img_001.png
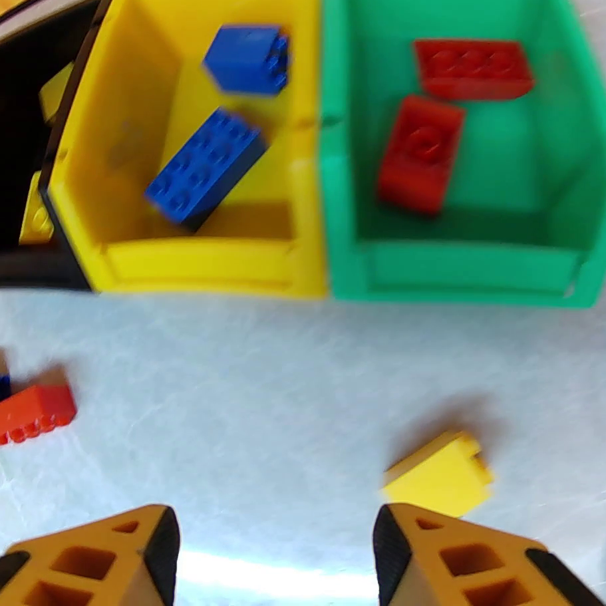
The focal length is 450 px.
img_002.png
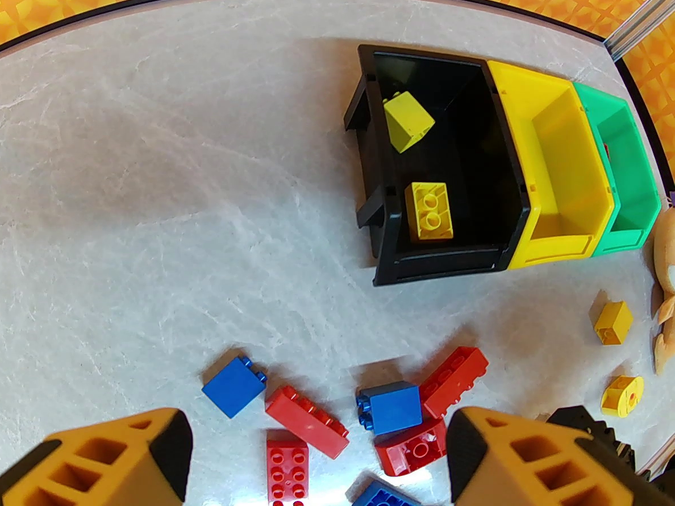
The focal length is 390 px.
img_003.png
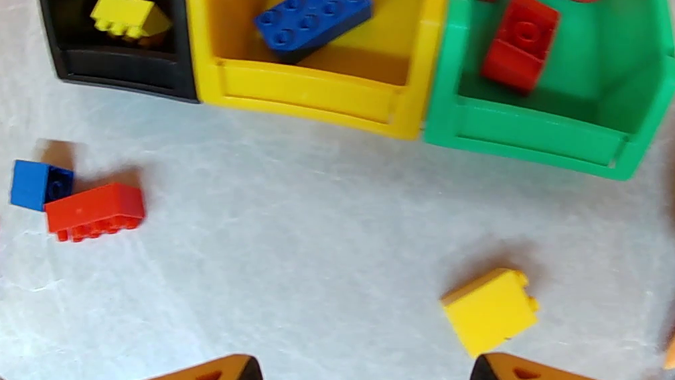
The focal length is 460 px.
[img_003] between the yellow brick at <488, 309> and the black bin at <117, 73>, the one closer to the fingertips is the yellow brick.
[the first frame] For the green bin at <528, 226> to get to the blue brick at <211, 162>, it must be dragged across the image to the left.
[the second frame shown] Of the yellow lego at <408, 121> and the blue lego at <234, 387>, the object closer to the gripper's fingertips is the blue lego.
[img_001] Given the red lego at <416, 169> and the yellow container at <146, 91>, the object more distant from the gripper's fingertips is the yellow container.
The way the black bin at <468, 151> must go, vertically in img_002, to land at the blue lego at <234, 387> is down.
